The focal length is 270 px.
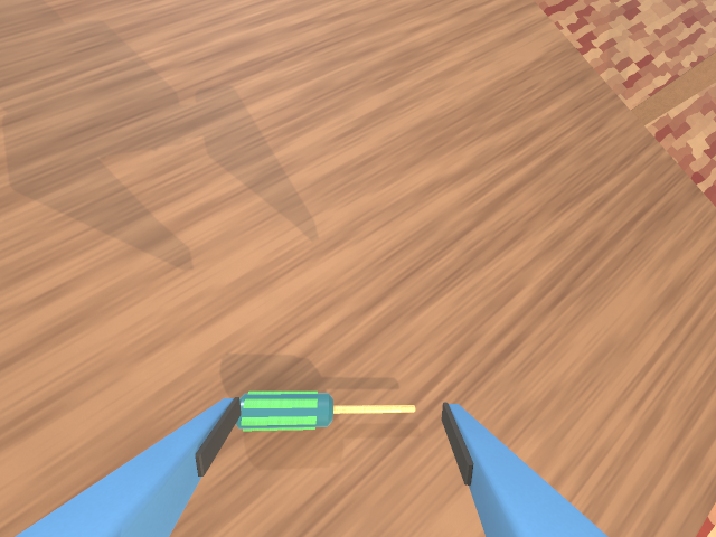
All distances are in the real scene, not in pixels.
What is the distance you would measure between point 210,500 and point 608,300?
33.0cm

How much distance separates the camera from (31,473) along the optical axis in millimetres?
145

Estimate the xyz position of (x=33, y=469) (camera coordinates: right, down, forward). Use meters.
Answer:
(-0.178, 0.110, 0.145)

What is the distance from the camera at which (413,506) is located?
0.17 meters

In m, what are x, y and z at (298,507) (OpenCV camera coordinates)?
(-0.036, 0.145, 0.161)

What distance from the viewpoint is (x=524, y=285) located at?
22.0cm

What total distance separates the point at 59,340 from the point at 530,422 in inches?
12.48

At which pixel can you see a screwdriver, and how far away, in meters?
(299, 411), 0.155 meters

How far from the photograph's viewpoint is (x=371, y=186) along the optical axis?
21.7 cm

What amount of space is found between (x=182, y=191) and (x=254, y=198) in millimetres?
49

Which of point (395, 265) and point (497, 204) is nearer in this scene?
point (395, 265)

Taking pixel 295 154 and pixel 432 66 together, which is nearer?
pixel 295 154

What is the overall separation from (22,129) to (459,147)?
1.074 ft

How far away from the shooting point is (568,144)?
26.3 cm

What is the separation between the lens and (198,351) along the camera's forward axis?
171 millimetres

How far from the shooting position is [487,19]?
0.28 metres

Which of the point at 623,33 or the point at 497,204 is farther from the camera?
the point at 623,33

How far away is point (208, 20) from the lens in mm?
226
